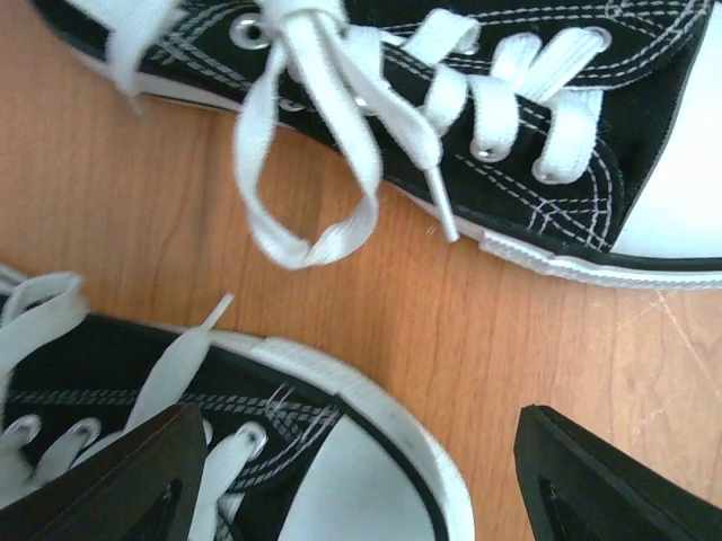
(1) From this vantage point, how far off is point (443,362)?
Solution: about 0.156 m
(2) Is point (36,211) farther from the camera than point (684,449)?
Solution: yes
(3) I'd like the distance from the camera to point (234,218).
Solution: about 0.164 m
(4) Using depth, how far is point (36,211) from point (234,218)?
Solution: about 0.082 m
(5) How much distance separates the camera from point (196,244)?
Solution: about 0.166 m
